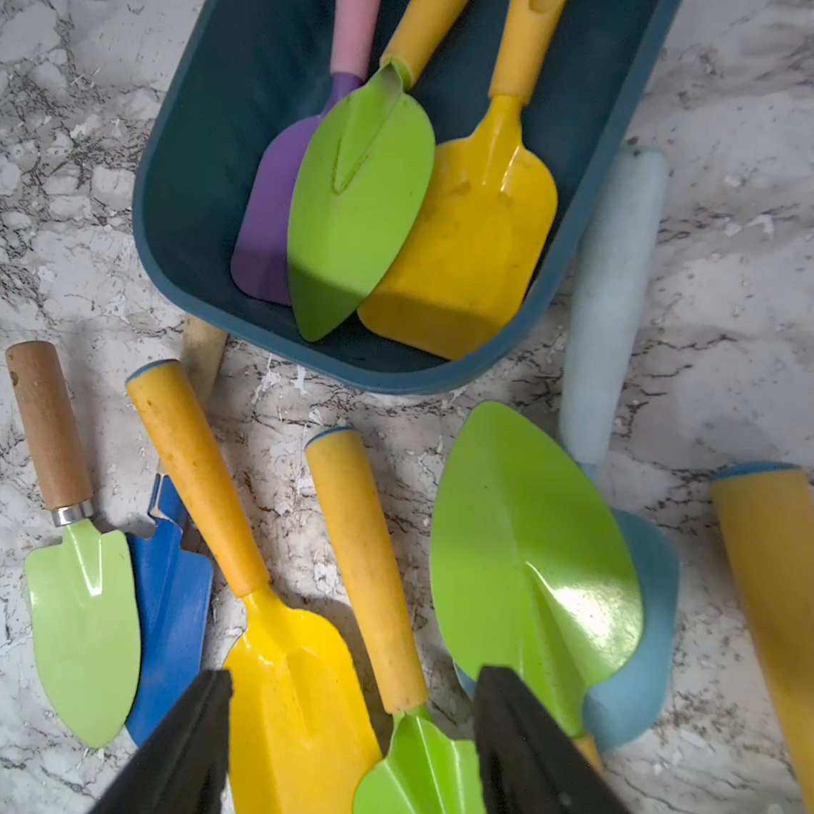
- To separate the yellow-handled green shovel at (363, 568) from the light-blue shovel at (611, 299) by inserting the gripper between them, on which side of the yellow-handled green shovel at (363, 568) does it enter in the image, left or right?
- Right
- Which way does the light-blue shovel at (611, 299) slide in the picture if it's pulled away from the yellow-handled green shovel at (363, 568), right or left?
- Right
